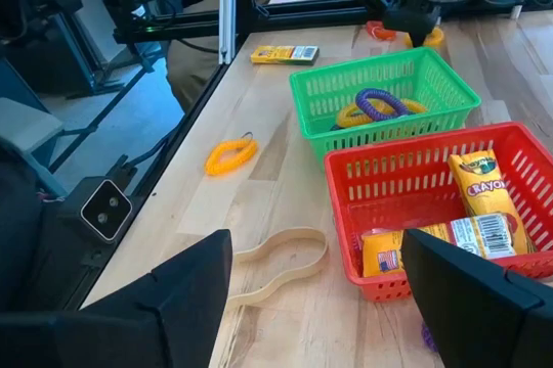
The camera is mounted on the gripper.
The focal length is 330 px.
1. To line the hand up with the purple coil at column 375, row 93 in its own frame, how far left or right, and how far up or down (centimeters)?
right 7.1 cm, up 2.4 cm
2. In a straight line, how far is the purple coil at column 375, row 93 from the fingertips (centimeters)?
approximately 25.3 cm
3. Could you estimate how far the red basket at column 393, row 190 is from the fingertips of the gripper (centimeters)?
approximately 19.1 cm
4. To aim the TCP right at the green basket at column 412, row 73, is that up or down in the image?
up
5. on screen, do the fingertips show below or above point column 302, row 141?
below
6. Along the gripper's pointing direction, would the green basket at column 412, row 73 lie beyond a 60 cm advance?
no
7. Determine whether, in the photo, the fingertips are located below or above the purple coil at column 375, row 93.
below
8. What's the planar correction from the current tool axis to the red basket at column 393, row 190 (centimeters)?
right 7.6 cm, down 4.9 cm
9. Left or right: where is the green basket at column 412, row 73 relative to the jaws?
right
